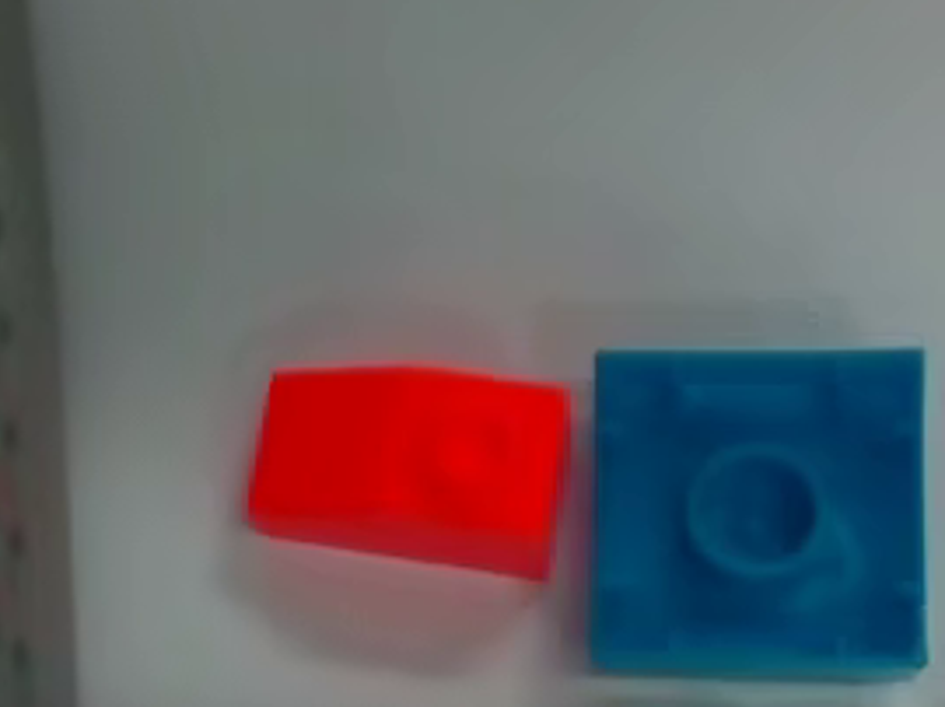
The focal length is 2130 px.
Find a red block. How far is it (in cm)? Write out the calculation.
Position in the image: (411, 463)
Endpoints: (257, 437), (565, 486)
Span in pixels = sqrt((565 - 257)**2 + (486 - 437)**2) = 312 px
Actual span ~ 3.3 cm
Distance from the camera = focal length * actual span / span in pixels = 2130 * 3.3 / 312 = 22.5 cm
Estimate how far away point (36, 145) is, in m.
0.23
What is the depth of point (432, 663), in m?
0.22
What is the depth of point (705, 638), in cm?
20.9
